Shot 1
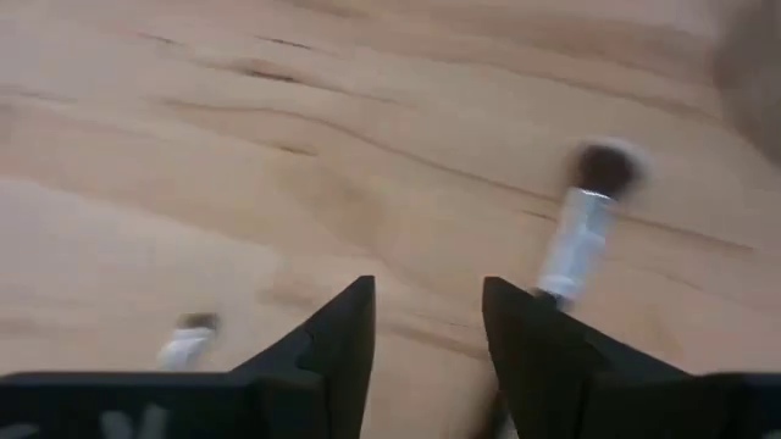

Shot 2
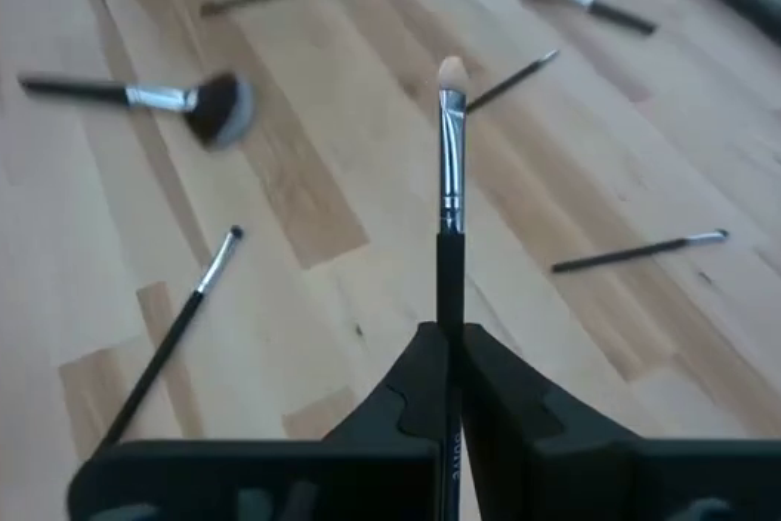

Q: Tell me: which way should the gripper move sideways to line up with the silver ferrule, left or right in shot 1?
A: right
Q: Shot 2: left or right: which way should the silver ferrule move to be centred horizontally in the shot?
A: right
